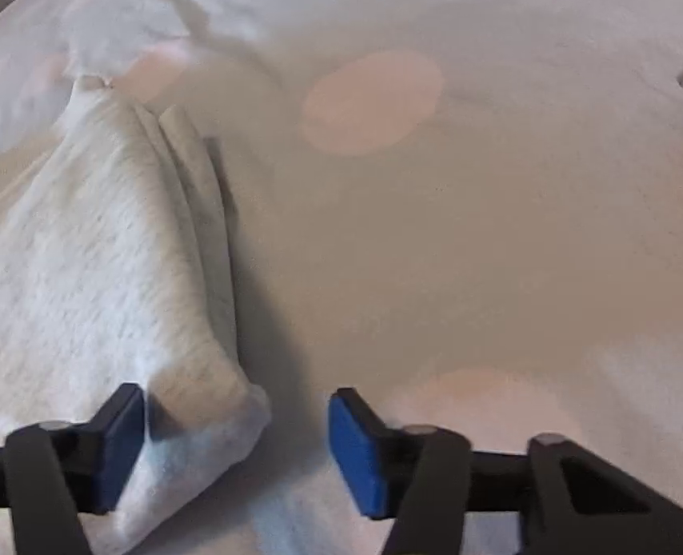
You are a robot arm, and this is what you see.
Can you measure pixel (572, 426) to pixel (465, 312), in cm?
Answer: 5.2 centimeters
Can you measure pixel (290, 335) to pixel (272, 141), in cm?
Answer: 11.0 centimeters
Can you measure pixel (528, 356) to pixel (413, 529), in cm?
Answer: 11.5 centimeters
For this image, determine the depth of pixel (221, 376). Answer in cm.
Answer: 13.8 centimeters
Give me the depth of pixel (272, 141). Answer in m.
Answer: 0.280 meters
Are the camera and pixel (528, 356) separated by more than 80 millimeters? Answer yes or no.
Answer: Yes
